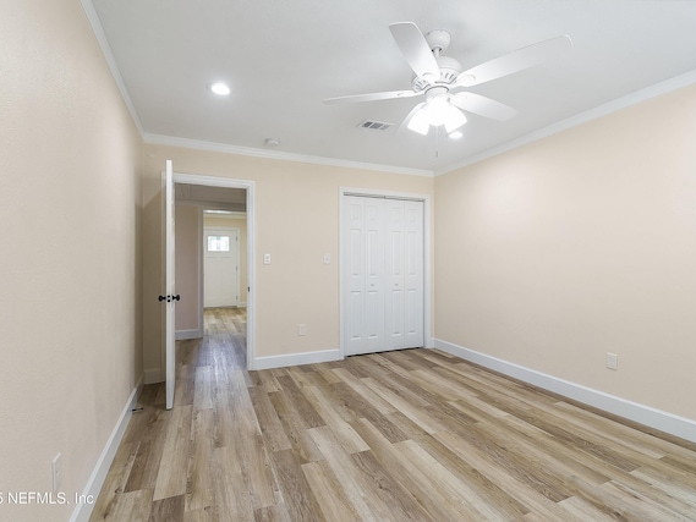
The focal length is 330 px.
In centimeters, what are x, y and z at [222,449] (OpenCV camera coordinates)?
(-84, 126, 219)

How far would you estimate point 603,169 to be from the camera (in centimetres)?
274

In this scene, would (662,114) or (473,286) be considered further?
(473,286)

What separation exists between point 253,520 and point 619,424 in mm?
2678

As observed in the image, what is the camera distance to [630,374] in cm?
255

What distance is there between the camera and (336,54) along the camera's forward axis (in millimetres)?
2026

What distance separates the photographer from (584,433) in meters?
2.36

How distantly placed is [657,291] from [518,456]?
1636mm

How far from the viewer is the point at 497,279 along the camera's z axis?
12.3ft

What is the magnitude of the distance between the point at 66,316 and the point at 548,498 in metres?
2.50

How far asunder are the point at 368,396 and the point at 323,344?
1203 mm

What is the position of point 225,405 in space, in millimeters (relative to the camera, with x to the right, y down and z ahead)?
(-1070, 1264, 2857)

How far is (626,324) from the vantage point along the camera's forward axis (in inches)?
102

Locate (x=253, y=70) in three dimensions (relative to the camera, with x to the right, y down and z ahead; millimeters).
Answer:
(-636, -1289, 2205)

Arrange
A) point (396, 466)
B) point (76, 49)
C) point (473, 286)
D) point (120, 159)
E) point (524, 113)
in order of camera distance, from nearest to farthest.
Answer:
1. point (76, 49)
2. point (396, 466)
3. point (120, 159)
4. point (524, 113)
5. point (473, 286)

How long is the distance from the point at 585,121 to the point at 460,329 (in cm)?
262

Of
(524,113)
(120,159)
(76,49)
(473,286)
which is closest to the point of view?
(76,49)

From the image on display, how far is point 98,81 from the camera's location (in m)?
1.83

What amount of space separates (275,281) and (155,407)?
5.46 ft

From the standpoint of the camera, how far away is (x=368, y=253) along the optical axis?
4440 millimetres

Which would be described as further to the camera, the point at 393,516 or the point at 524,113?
the point at 524,113

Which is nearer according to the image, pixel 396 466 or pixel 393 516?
pixel 393 516

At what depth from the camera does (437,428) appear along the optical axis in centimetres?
245
